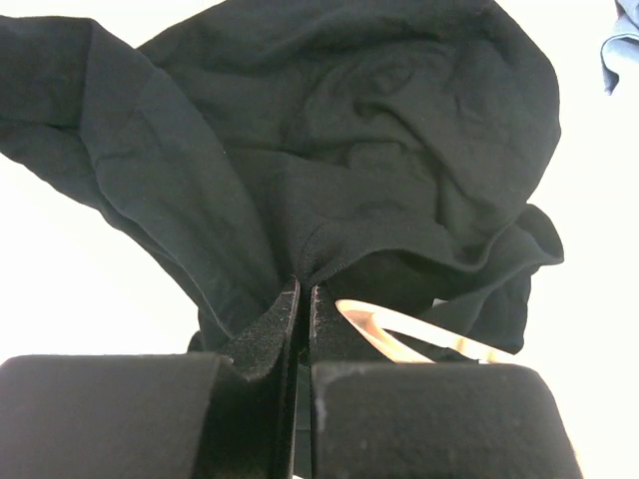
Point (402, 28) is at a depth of 240 millimeters.
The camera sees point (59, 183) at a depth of 220 millimeters.
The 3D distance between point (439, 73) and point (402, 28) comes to 36 millimeters.
